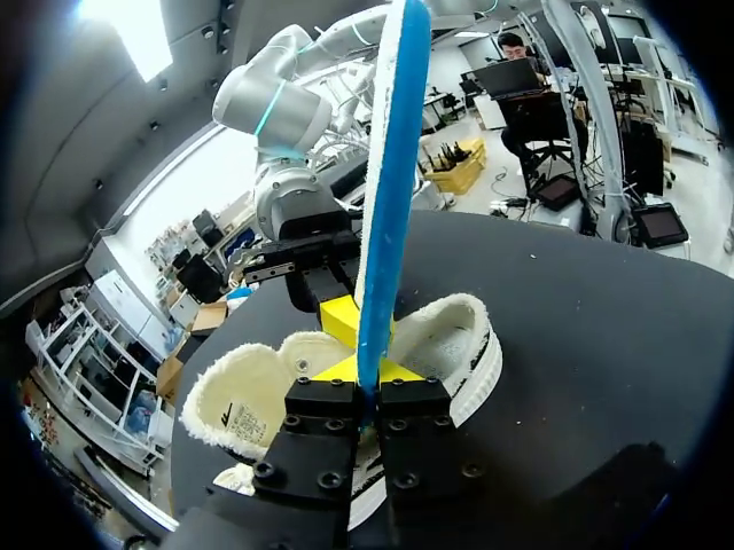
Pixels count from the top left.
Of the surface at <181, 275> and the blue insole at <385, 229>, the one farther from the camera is the surface at <181, 275>.
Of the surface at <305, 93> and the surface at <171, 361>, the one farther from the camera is the surface at <171, 361>.
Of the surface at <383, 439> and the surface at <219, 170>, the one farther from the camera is the surface at <219, 170>.
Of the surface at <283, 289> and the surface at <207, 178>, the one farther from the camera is the surface at <207, 178>.
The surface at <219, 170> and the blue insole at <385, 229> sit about 485 centimeters from each other.
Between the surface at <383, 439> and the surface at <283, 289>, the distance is 45 centimeters.
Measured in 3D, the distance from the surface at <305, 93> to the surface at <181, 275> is 334 centimeters.
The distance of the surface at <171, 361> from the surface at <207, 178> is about 367 centimeters.
